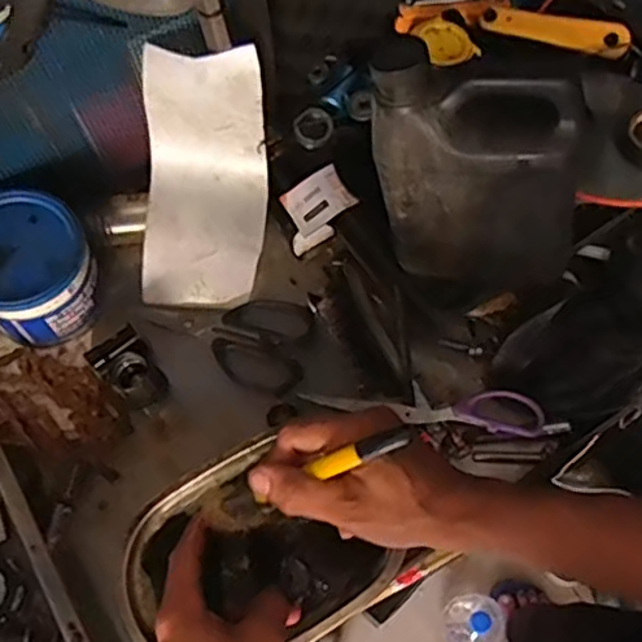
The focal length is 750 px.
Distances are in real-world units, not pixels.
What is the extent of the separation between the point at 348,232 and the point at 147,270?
0.600 ft

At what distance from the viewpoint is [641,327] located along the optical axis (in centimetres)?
58.0

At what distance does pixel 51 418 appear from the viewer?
644 millimetres

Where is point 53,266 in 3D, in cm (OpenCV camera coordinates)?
(-20.8, -4.2, 59.7)

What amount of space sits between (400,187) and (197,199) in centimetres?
22.8

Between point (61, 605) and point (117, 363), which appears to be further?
point (117, 363)

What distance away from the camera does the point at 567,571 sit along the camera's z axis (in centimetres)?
41.5

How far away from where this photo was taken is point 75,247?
1.992ft

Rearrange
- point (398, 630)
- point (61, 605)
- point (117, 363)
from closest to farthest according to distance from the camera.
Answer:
point (61, 605) → point (117, 363) → point (398, 630)

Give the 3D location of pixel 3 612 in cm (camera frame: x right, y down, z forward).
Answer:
(-23.6, 21.8, 56.0)

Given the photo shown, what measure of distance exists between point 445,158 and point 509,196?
0.05 m

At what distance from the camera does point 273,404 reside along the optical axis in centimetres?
63.0

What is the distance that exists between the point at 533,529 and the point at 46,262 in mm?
416

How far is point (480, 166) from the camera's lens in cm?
46.6

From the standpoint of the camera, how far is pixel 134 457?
0.62 metres

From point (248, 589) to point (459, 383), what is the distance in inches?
9.73

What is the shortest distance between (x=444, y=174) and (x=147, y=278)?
0.31m

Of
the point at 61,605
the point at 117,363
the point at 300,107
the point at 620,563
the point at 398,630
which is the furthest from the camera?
the point at 398,630

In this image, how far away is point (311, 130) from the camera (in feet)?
2.25

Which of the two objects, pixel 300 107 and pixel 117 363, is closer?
pixel 117 363

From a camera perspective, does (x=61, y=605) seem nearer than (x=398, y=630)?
Yes

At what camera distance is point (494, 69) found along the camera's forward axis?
0.67 meters

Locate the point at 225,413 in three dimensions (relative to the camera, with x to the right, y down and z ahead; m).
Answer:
(-0.081, 0.078, 0.634)
